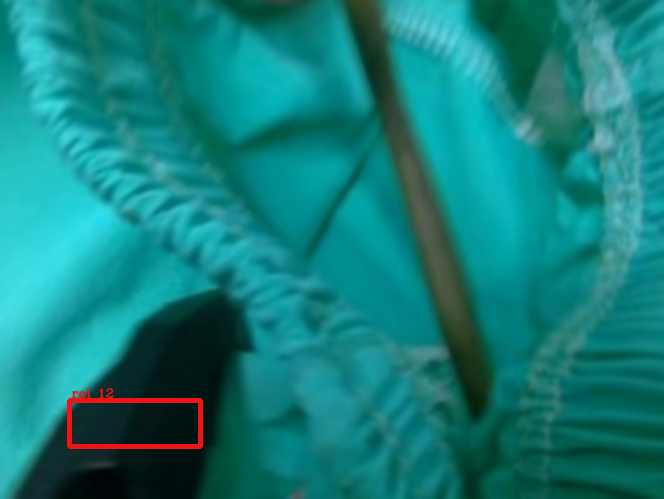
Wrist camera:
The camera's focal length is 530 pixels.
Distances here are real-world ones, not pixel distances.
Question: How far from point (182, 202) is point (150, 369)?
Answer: Approximately 2 centimetres

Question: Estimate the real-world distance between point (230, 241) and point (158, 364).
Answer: Approximately 2 centimetres

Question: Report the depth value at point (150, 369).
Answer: Approximately 7 centimetres

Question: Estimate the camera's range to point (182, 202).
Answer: Approximately 7 centimetres

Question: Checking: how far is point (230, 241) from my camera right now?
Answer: Approximately 7 centimetres

